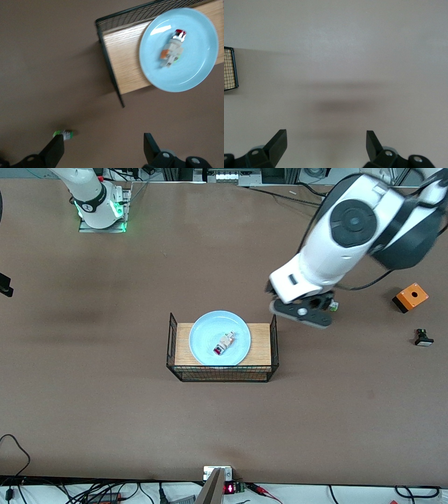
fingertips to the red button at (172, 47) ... right by 0.135 meters, up by 0.130 meters, forward by 0.130 meters
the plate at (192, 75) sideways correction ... right by 0.194 meters
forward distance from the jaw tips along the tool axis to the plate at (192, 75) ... 0.156 meters
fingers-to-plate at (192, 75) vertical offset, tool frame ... up by 0.072 meters
